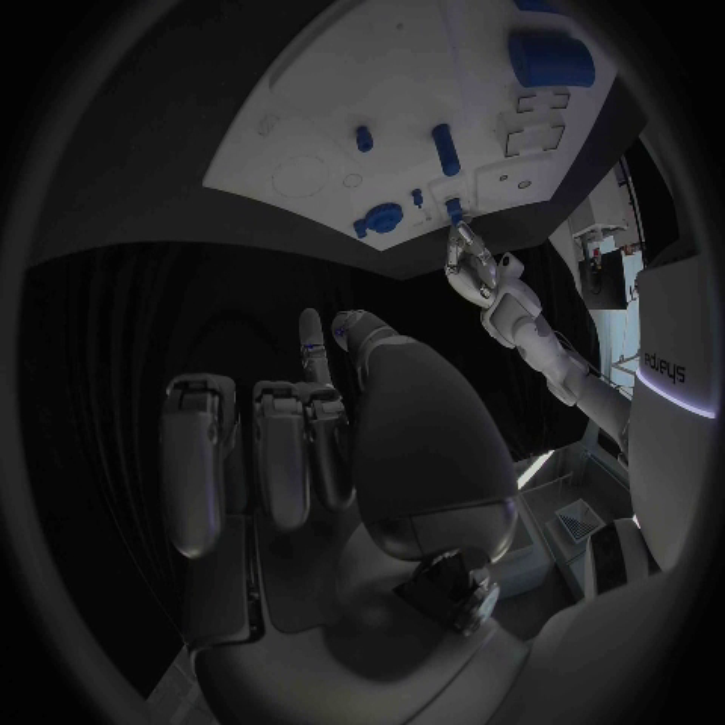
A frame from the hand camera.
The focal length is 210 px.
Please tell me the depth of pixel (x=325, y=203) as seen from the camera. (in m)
0.236m.
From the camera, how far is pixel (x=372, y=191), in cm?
23.1cm.
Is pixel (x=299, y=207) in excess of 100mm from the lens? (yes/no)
Yes.
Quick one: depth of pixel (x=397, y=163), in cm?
16.9cm.
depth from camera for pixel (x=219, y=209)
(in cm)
18.4cm.
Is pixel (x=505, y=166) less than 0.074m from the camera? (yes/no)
No.
